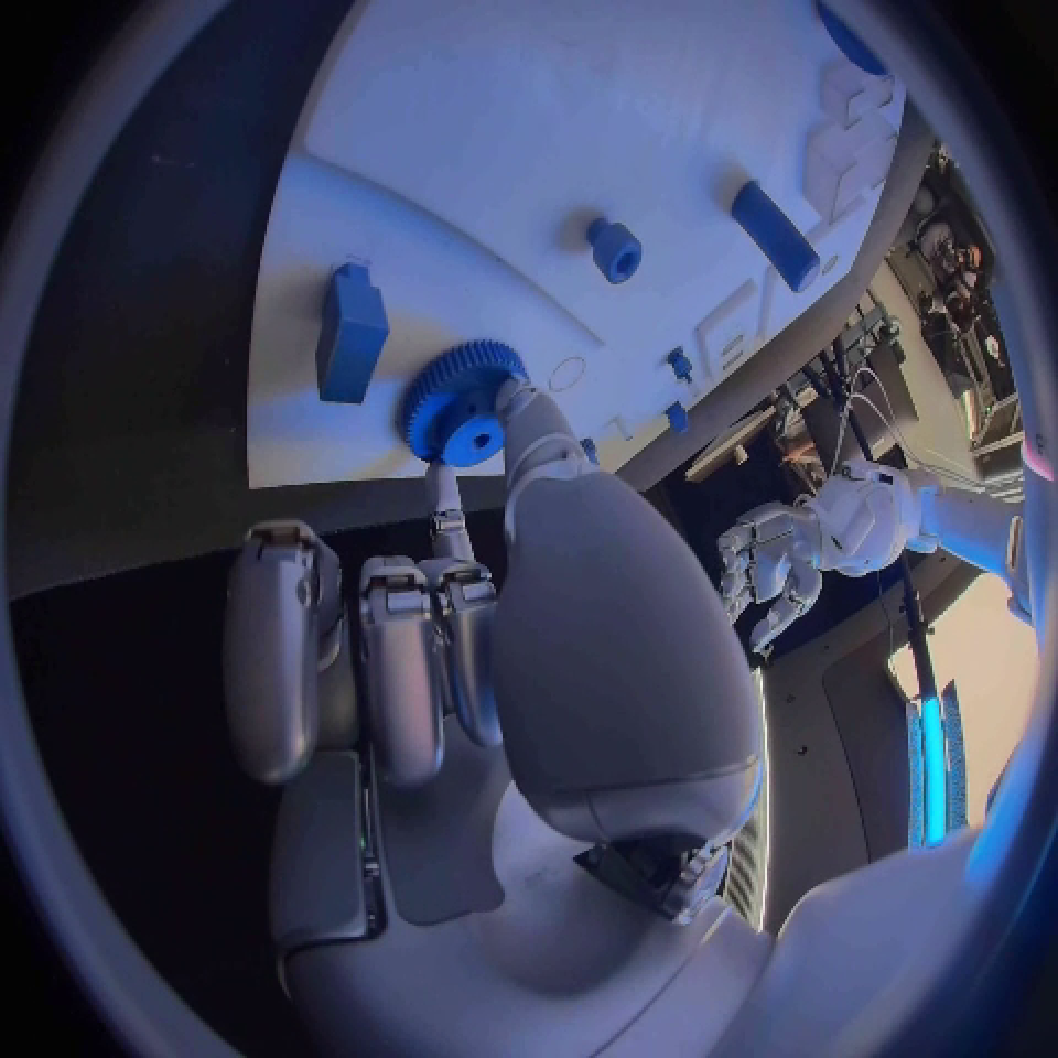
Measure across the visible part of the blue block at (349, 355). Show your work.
Physical size: about 3.1 cm
Opposite edges: (341, 403), (364, 268)
Size in pixels = sqrt((364 - 341)^2 + (403 - 268)^2) = 137 px
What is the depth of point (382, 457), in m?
0.141
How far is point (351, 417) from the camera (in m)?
0.109
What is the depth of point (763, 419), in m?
1.188
